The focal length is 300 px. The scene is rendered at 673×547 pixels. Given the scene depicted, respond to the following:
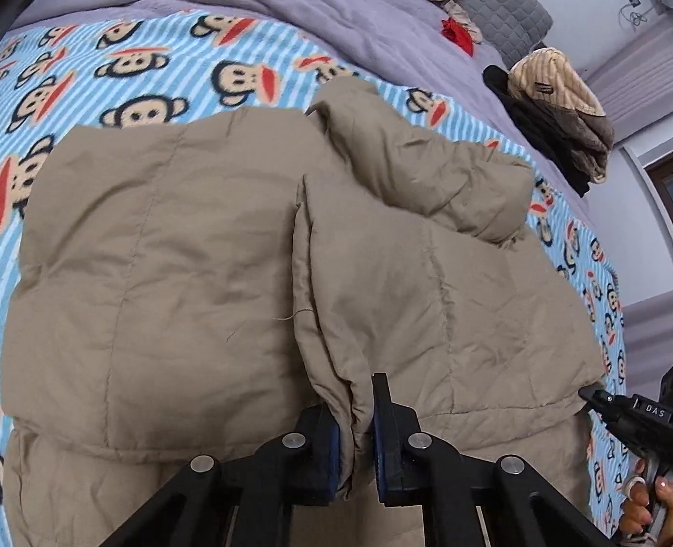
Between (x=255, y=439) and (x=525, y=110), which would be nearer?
(x=255, y=439)

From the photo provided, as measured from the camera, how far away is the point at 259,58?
256 mm

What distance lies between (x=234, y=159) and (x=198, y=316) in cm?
8.4

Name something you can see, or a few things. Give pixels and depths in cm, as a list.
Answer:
- tan puffer jacket (186,245): 12.3 cm

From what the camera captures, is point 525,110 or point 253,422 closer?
point 253,422

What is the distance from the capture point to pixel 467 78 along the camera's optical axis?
0.517m

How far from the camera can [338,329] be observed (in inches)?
4.38

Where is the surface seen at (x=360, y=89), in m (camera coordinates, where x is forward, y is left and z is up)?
(0.210, -0.016, 0.151)

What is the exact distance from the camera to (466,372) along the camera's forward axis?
0.164 metres

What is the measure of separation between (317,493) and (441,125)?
43.1 centimetres

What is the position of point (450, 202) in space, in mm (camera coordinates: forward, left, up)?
(225, -90, 59)

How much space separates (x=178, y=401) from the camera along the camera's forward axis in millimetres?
100

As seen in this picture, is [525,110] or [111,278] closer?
[111,278]

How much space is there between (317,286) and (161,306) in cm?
6.8

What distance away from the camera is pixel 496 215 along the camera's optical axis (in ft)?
0.781

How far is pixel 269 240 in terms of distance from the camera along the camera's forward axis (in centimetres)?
14.1

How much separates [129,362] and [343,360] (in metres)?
0.089

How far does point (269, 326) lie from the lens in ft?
0.428
